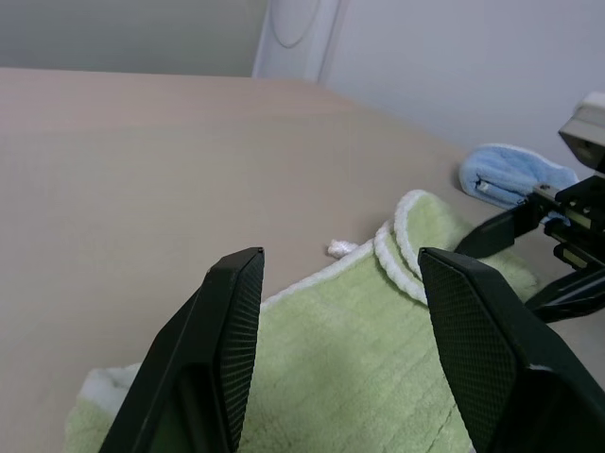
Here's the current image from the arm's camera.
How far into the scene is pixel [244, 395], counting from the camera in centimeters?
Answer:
7.6
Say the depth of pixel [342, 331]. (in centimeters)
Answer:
19.8
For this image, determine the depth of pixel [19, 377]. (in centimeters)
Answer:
14.4
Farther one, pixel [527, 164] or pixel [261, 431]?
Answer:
pixel [527, 164]
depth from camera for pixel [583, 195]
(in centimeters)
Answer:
21.9
